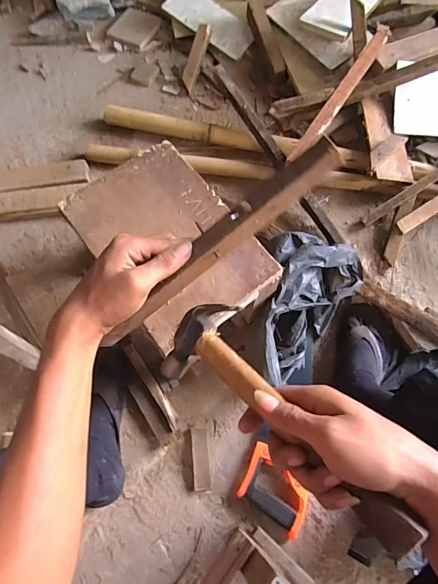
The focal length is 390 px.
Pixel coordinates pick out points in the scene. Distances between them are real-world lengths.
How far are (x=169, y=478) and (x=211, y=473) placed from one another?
77 mm

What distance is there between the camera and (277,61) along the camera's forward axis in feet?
3.227

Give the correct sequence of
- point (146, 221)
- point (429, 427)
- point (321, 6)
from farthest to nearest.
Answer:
point (321, 6)
point (146, 221)
point (429, 427)

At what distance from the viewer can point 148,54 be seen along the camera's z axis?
3.577ft

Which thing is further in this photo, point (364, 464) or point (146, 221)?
point (146, 221)

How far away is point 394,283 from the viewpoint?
859 millimetres

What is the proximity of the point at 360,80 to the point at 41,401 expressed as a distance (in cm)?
93.5

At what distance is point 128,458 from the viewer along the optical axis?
0.716 meters

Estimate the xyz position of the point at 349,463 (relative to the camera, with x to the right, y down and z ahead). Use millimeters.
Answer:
(90, 118, 267)

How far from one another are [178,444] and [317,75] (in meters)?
0.900

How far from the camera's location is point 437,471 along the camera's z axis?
0.858 ft

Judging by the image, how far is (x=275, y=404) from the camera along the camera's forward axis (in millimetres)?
308

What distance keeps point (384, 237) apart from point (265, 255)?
382 mm

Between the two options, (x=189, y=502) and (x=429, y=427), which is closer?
(x=429, y=427)

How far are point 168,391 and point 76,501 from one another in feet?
1.396

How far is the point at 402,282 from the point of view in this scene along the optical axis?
86.1cm

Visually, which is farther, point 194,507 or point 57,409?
point 194,507

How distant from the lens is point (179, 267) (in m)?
0.354

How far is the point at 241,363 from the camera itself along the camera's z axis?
342 millimetres

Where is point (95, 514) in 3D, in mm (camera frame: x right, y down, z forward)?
(-220, 396, 695)

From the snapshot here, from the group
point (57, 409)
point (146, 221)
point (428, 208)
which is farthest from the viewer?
point (428, 208)

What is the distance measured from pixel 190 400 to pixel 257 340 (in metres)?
0.193

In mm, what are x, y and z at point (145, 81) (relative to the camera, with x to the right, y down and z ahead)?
(-194, -554, 1035)
